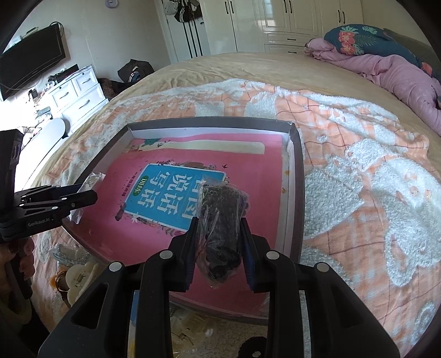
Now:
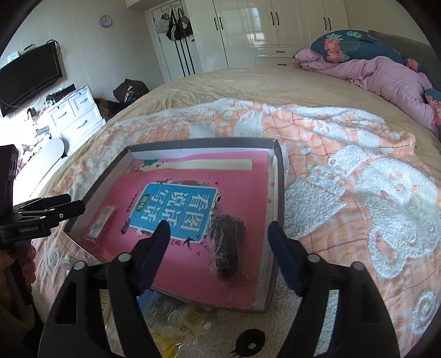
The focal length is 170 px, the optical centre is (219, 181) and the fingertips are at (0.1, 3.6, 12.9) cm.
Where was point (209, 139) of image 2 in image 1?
[217, 118]
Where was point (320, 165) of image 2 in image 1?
[338, 157]
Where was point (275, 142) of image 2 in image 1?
[292, 126]
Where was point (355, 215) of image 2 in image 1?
[373, 215]
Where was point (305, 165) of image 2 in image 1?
[322, 154]
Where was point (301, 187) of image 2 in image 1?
[319, 179]
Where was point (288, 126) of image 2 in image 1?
[304, 111]
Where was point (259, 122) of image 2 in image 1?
[272, 105]
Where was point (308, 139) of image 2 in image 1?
[324, 127]
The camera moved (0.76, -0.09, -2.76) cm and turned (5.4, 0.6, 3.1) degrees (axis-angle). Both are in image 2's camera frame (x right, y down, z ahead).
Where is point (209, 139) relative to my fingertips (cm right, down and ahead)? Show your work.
Match in image 1: (217, 118)
Lens distortion: small
With the camera's turn undone = (217, 118) rotated by (-5.4, -0.6, -3.1) degrees = (212, 136)
Parallax in x = 212 - 209 = 3 px, too small to triangulate
Estimated depth ≈ 27.4 cm
Right of the camera ≈ -1.7 cm
Down from the camera ≈ -6.9 cm
From the fingertips = (right, down, depth) - fingertips = (-1.7, -6.9, 27.4) - (0.1, 3.6, 12.9) = (-1.8, -10.5, 14.5) cm
Between the fingers? no
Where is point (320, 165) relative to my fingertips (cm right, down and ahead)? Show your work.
Match in image 1: (338, 157)
Lens distortion: too large to triangulate
Estimated depth ≈ 22.5 cm
Right of the camera ≈ 15.5 cm
Down from the camera ≈ -2.4 cm
From the fingertips = (right, down, depth) - fingertips = (15.5, -2.4, 22.5) - (0.1, 3.6, 12.9) = (15.4, -6.0, 9.6) cm
Between the fingers? no
